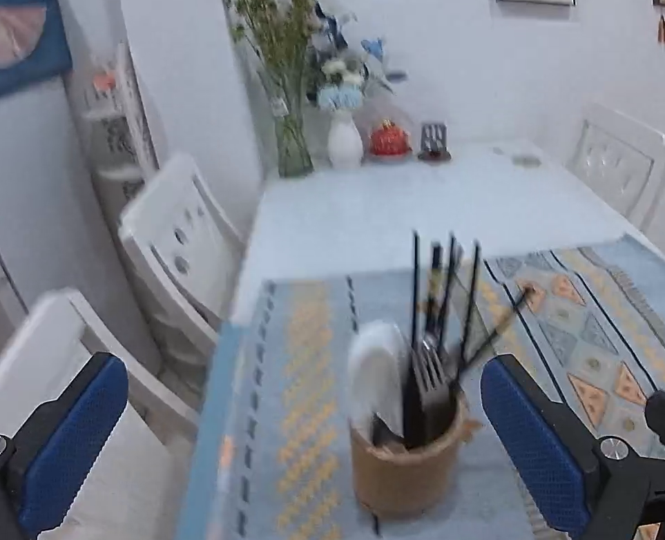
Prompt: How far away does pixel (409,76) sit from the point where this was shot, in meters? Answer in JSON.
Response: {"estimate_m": 1.014}

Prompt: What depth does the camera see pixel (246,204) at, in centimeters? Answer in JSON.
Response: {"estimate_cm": 99.4}

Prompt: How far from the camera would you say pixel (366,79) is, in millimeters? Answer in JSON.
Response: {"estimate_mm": 949}

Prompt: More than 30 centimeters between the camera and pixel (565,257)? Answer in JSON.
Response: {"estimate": true}

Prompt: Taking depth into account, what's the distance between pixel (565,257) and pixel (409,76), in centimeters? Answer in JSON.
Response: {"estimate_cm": 64.5}

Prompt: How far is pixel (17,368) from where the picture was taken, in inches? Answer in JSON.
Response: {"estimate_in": 12.7}

